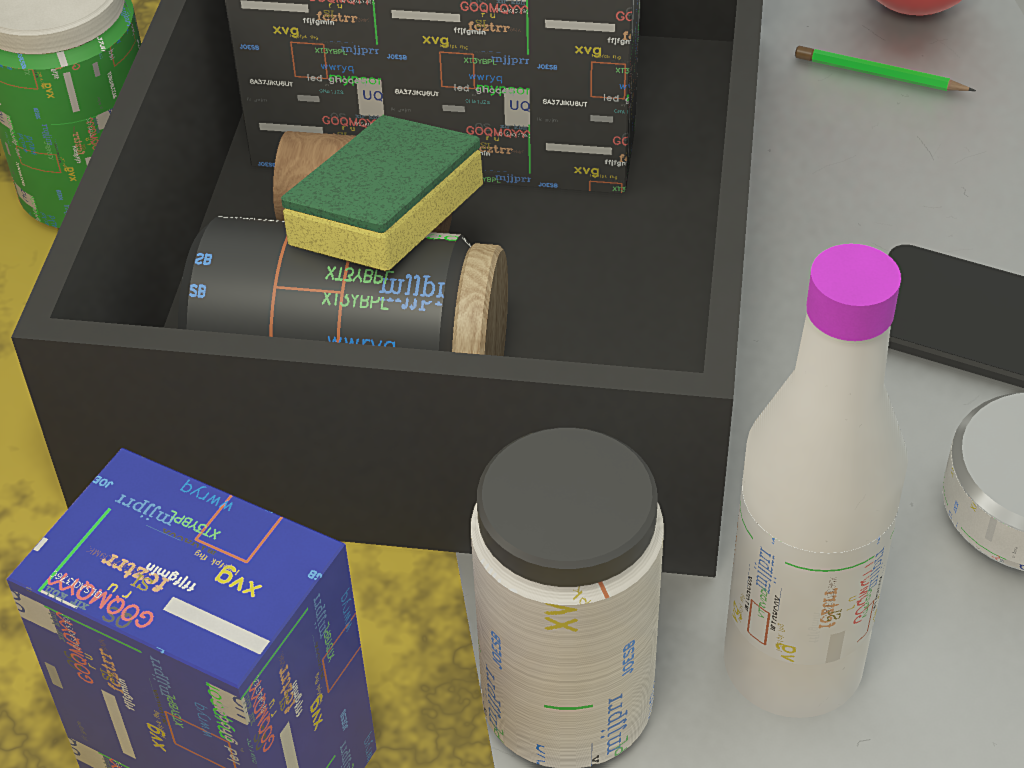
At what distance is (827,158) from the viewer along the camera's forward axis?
3.283 feet

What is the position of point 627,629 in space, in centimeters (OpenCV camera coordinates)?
(4.3, 9.2, 68.1)

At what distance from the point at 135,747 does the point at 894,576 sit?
0.340 metres

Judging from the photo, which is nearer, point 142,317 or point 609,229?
point 142,317

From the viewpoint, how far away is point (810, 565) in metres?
0.684

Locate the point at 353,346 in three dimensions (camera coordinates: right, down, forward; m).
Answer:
(-0.065, -0.015, 0.748)

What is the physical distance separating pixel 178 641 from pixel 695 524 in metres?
0.254

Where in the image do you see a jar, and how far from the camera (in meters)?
(567, 595), 0.656 meters

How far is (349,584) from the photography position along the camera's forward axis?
0.669m

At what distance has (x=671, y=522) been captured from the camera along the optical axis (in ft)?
2.582

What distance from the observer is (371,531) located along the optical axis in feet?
2.696

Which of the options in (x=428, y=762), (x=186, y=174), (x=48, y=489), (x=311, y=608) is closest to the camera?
(x=311, y=608)

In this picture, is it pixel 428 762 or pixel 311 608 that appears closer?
pixel 311 608

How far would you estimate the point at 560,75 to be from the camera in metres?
0.928

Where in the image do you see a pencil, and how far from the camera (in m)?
(879,69), 1.043 m

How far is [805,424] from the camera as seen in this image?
0.648 m

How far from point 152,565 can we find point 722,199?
0.308 m

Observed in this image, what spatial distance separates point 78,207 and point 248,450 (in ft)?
0.442

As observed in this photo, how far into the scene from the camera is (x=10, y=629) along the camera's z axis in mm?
804
